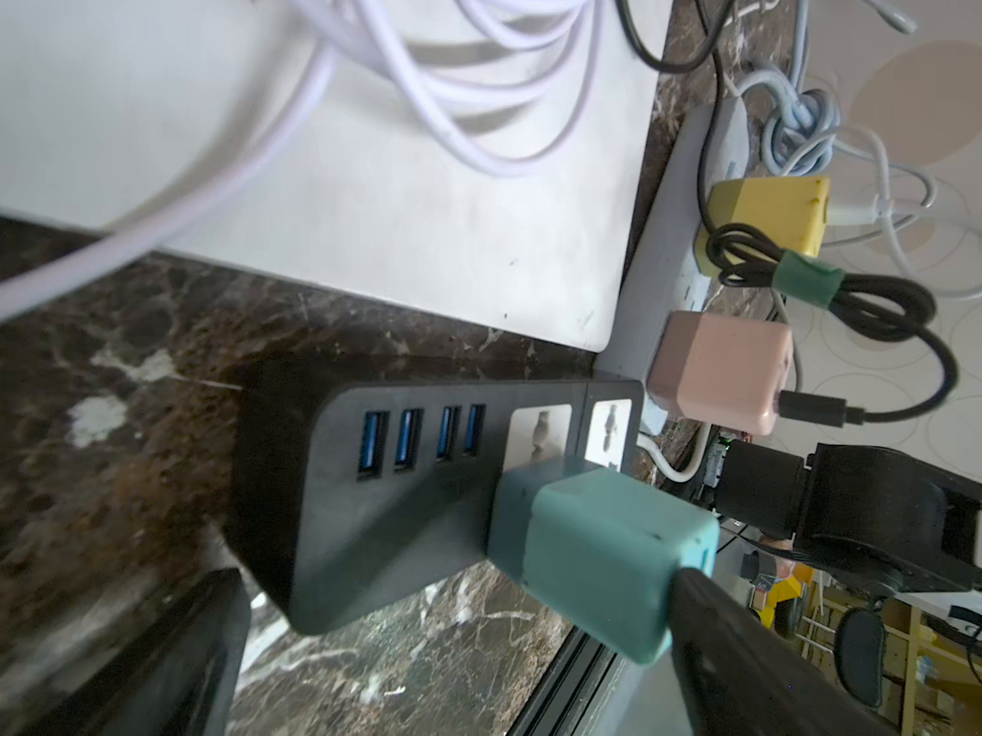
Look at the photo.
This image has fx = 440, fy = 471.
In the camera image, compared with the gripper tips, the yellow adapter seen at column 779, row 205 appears higher.
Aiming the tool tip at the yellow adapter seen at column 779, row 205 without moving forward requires 14.6 centimeters to the right and 5.2 centimeters up.
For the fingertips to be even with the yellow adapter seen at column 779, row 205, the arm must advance 13.7 centimeters.
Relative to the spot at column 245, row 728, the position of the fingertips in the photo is higher.
